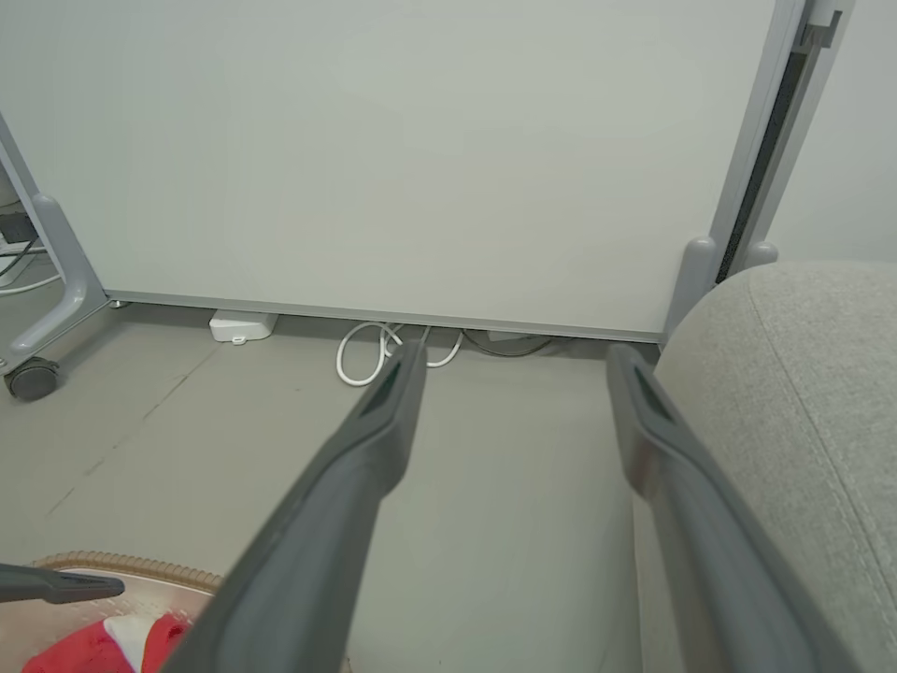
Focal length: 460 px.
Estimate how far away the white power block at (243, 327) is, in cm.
72.7
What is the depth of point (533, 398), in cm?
68.8
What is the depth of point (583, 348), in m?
0.788
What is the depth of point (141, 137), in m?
0.583
